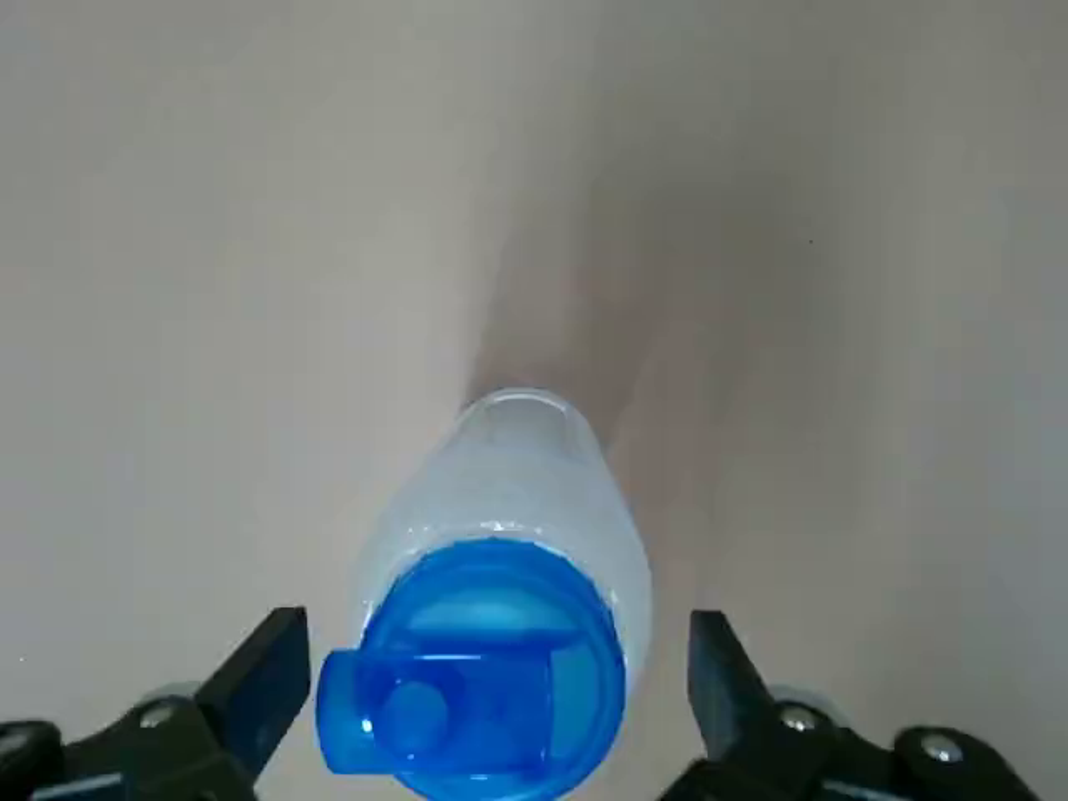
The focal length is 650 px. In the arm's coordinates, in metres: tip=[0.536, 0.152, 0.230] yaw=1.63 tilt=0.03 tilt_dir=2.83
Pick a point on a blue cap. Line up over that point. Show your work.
Blue cap: pixel (476, 691)
Spot straight below the gripper: (502, 619)
Error right in the image ≈ -0.005 m
Error up in the image ≈ -0.010 m
Image right, in the arm's axes = (cos(yaw), sin(yaw)) = (cos(1.63), sin(1.63)) = (-0.059, 0.998)
Image up, in the arm's axes = (-sin(yaw), cos(yaw)) = (-0.998, -0.059)
Move = error right × image right + error up × image up = -0.005 × (-0.059, 0.998) + (-0.010) × (-0.998, -0.059) = (0.010, -0.004) m
Target = tip + move = (0.536, 0.152) + (0.010, -0.004) = (0.546, 0.148) m
Distance to move = √(0.010² + (-0.004)²) = 0.011 m
Lined up already (within 0.02 m)? 0.011 < 0.02, so yes
